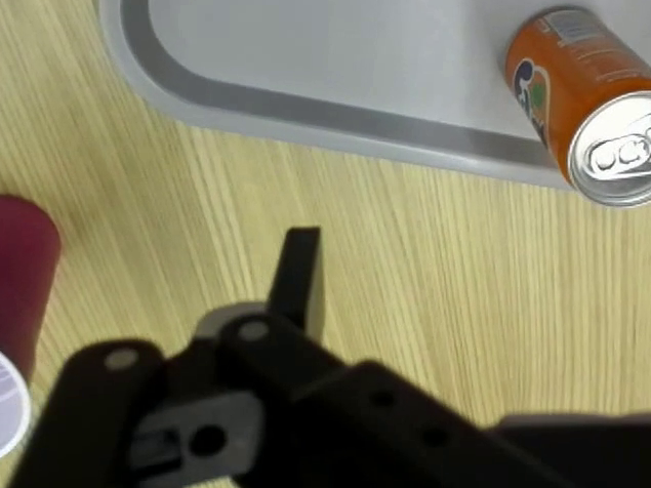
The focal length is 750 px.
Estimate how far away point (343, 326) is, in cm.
47.2
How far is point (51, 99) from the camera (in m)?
0.378
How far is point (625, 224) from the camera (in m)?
0.456
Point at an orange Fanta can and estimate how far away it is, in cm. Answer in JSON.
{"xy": [598, 90], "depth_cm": 29.9}
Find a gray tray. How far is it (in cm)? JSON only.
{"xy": [336, 14], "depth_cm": 36.9}
